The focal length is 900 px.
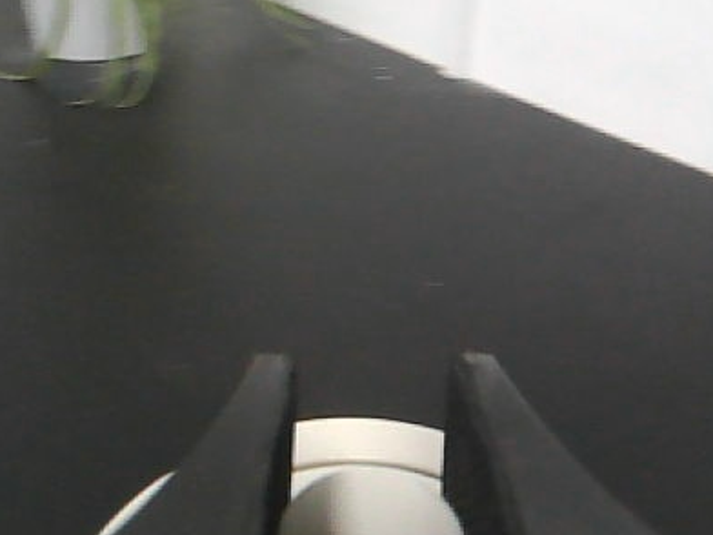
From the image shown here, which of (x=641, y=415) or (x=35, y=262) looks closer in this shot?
(x=641, y=415)

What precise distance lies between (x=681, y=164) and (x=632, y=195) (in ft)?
0.314

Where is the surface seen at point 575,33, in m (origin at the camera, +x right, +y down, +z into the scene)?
(0.230, -0.246, 0.922)

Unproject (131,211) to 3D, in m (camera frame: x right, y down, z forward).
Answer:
(-0.188, -0.047, 0.756)

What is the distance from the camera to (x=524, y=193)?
79.7cm

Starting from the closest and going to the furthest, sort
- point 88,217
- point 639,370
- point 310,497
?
1. point 310,497
2. point 639,370
3. point 88,217

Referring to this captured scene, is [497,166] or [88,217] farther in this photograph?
[497,166]

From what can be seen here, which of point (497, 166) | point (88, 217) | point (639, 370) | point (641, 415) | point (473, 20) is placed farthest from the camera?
point (473, 20)

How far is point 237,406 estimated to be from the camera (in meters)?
0.103

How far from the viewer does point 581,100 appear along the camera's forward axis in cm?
94.4

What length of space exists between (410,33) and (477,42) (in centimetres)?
12.2

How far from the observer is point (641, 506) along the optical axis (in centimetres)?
48.4

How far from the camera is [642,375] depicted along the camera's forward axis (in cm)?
57.9

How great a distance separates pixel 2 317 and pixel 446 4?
2.168ft

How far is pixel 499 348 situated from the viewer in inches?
23.64

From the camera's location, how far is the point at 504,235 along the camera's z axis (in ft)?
2.404

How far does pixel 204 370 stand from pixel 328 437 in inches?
16.57

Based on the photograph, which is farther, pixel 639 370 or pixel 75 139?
pixel 75 139

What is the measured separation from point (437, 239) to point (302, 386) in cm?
21.4

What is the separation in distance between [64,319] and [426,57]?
649 mm

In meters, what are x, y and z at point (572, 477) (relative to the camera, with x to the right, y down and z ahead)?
(0.021, 0.021, 0.090)

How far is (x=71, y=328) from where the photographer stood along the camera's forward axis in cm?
61.1

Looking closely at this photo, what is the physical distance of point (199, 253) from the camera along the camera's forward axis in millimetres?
698
